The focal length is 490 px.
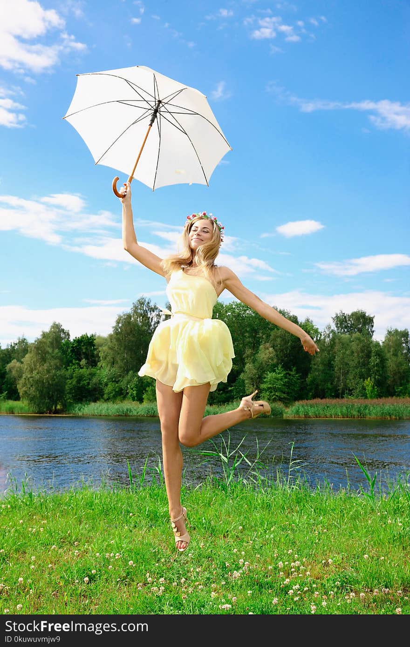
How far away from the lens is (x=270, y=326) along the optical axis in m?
43.8

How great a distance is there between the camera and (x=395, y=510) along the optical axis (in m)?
5.27

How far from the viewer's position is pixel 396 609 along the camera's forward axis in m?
2.91

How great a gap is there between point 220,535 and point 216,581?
1008mm

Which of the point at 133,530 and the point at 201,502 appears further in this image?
the point at 201,502

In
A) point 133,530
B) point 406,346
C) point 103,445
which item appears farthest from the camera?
point 406,346

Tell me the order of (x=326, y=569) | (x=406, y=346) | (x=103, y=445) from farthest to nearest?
(x=406, y=346) → (x=103, y=445) → (x=326, y=569)

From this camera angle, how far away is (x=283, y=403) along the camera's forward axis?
126ft

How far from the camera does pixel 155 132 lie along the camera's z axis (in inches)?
173

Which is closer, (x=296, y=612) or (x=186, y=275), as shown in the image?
(x=296, y=612)

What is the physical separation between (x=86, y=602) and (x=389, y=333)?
53602 millimetres

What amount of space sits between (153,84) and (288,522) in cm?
416

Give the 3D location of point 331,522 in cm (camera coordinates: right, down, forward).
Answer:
(123, 192, 472)

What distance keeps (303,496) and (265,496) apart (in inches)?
20.5

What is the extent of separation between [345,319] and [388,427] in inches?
1278

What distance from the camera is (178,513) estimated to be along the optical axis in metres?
3.81

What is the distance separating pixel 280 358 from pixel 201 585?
37.7m

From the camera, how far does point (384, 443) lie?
61.0 feet

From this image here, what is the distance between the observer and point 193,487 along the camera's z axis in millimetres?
9008

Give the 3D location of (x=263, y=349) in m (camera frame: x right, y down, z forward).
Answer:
(4.80, 2.12, 40.03)

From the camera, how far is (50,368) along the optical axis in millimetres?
37625

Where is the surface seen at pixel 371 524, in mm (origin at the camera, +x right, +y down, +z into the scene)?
(1574, 1900, 4605)
